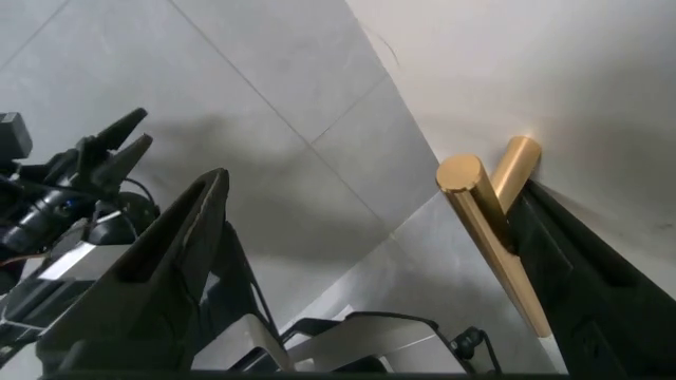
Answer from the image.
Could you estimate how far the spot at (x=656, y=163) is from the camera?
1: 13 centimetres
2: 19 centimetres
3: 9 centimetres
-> 2: 19 centimetres
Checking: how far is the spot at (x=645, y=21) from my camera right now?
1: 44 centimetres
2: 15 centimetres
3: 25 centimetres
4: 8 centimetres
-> 2: 15 centimetres
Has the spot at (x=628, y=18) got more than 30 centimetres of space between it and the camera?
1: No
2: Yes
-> 1: No
